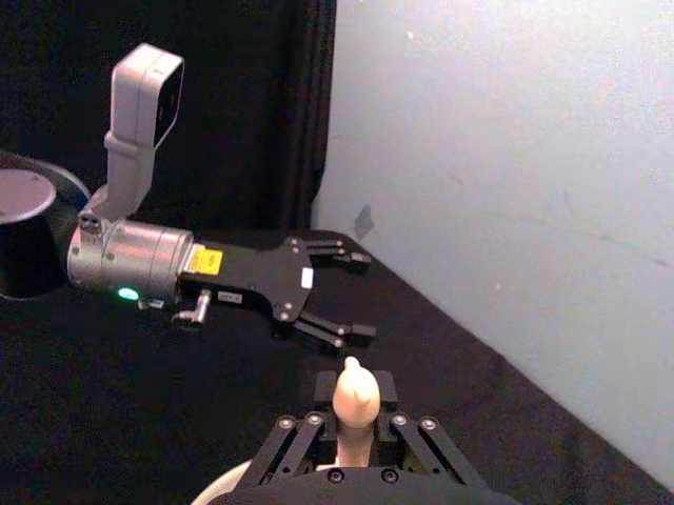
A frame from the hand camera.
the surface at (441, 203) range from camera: 59 centimeters.
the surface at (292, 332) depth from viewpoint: 30 centimeters.
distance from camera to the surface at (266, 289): 31 centimeters.
